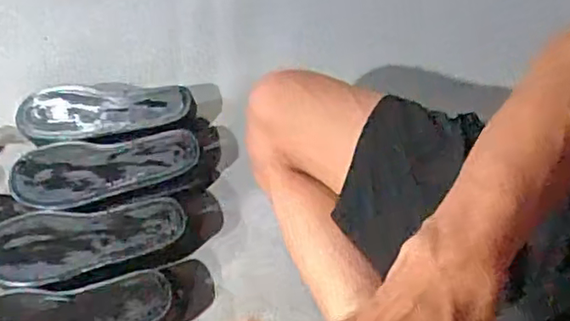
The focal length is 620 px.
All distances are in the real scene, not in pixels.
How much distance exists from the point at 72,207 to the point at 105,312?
0.473 ft

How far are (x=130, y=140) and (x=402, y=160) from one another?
35.4 cm

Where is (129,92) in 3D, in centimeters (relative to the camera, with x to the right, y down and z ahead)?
(-20.6, -9.0, 82.9)

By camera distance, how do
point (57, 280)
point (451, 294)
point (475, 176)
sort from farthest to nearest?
point (57, 280) > point (475, 176) > point (451, 294)

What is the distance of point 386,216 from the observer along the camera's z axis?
0.631m

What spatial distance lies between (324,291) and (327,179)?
4.41 inches

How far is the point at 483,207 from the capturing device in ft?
1.164

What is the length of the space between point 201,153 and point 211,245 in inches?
4.77

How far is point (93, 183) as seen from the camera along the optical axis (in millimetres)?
762

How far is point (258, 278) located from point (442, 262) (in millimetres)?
431

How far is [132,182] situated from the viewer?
0.753 metres

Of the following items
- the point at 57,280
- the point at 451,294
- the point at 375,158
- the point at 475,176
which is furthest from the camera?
the point at 57,280

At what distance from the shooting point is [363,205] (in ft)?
2.054

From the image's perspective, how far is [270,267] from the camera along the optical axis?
29.25 inches

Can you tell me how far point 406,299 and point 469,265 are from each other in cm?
3.8

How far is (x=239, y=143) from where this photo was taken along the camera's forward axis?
81.9 cm

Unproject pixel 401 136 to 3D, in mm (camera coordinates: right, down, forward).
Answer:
(114, -24, 609)

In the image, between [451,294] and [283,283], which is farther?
[283,283]

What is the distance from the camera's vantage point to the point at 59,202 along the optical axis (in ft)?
2.481

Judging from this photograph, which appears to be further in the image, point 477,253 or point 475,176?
point 475,176

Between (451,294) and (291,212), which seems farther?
(291,212)

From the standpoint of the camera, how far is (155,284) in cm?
70.2

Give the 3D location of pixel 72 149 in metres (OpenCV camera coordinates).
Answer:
(-0.270, -0.015, 0.795)
